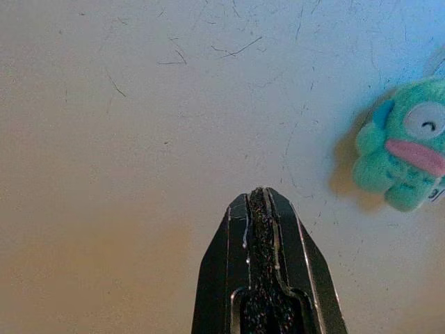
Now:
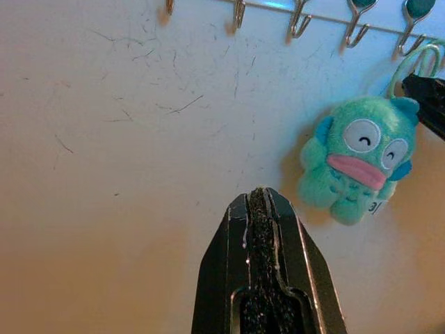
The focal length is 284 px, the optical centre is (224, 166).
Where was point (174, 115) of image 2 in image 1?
[229, 58]
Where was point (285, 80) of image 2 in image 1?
[353, 21]
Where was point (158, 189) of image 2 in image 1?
[207, 140]
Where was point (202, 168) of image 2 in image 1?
[254, 119]
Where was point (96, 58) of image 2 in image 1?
out of view
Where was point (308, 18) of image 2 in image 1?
out of view
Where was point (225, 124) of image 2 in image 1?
[283, 70]
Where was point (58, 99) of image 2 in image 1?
[113, 37]
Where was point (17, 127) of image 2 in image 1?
[73, 67]
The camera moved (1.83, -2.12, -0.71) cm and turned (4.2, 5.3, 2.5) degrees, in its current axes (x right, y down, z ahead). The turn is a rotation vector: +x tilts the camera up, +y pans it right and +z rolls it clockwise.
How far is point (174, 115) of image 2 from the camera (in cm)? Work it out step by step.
In image 1: (229, 58)
Lens distortion: small
Corrected for the turn = (229, 58) rotated by (-4.2, -5.3, -2.5) degrees = (199, 81)
Shift in y = 81 - 115 = -34 px
Pixels from centre = 81 - 166 = -85 px
Depth = (focal length · move down - pixels from centre · move ahead) / shift = (284 · (-2.12) - (-85) · (-0.71)) / (-34) = (-602.08 - 60.35) / (-34) = -662.43 / (-34) = 19.5 cm
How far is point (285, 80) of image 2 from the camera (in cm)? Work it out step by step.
In image 1: (353, 21)
Lens distortion: small
Corrected for the turn = (353, 21) rotated by (-4.2, -5.3, -2.5) degrees = (313, 46)
Shift in y = 46 - 80 = -34 px
Pixels from centre = 46 - 166 = -120 px
Depth = (focal length · move down - pixels from centre · move ahead) / shift = (284 · (-2.12) - (-120) · (-0.71)) / (-34) = (-602.08 - 85.2) / (-34) = -687.28 / (-34) = 20.2 cm
